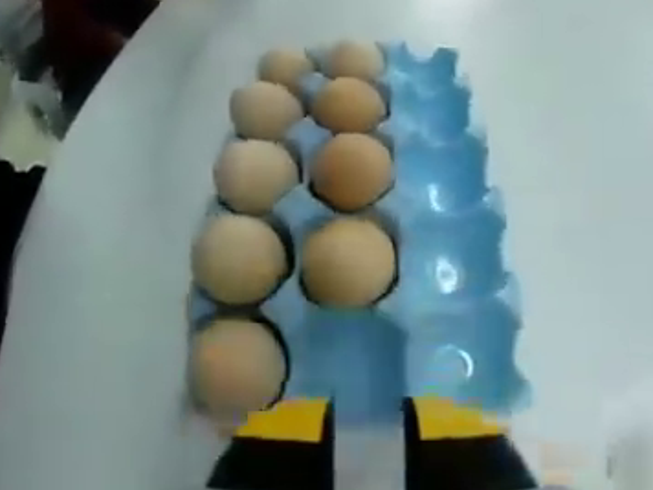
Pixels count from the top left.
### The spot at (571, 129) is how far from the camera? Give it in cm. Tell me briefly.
Looking through the camera, the spot at (571, 129) is about 22.5 cm away.

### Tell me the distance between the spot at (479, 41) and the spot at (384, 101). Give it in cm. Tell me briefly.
Measured in 3D, the distance from the spot at (479, 41) to the spot at (384, 101) is 15.7 cm.

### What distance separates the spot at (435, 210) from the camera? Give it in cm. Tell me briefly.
In this image, the depth of the spot at (435, 210) is roughly 17.8 cm.

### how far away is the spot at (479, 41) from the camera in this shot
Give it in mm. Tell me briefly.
From the viewpoint of this photo, the spot at (479, 41) is 287 mm away.

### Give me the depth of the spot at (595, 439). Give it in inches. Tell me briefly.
The distance from the camera to the spot at (595, 439) is 4.4 in.

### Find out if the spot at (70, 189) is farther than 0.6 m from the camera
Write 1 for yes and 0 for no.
0

